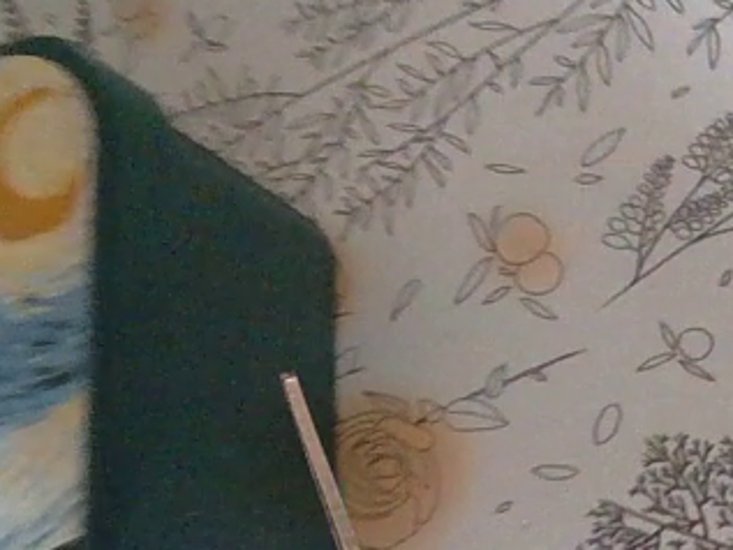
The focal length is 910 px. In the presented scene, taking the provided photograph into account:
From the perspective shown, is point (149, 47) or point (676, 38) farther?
point (149, 47)

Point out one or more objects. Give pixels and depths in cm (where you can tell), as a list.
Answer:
- tin (202, 465): 12.3 cm
- key (341, 534)

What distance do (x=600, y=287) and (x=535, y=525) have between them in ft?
0.145

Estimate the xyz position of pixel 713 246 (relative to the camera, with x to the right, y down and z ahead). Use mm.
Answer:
(60, -5, 156)

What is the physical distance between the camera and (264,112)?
0.196 m

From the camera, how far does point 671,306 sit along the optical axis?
156 millimetres

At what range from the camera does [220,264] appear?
135 mm

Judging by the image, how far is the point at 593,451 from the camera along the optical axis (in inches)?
6.11

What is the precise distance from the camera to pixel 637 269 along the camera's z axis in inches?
6.30

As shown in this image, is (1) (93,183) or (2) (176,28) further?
(2) (176,28)

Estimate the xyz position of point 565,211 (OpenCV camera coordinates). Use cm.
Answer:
(3.7, -1.1, 16.7)

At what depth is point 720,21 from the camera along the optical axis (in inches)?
6.48

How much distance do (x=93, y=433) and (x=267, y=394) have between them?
1.71 inches

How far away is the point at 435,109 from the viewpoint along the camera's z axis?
0.596ft

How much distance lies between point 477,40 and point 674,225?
5.4cm

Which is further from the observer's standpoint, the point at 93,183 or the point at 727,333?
the point at 727,333

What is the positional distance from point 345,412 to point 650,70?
0.085 metres

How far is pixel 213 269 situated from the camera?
132mm
